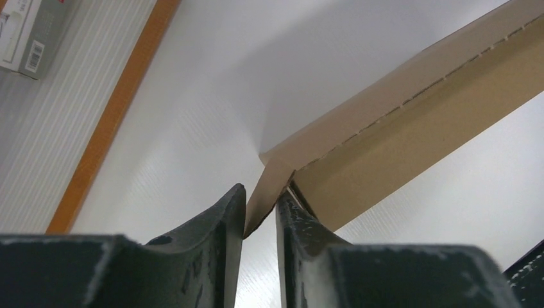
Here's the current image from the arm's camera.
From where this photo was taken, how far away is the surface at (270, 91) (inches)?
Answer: 13.7 inches
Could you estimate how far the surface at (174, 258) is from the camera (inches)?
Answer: 1.7 inches
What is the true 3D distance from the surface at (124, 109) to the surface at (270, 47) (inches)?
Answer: 7.5 inches
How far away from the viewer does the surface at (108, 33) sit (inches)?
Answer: 13.0 inches
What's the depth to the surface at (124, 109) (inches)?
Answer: 12.7 inches
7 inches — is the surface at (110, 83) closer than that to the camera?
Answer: no
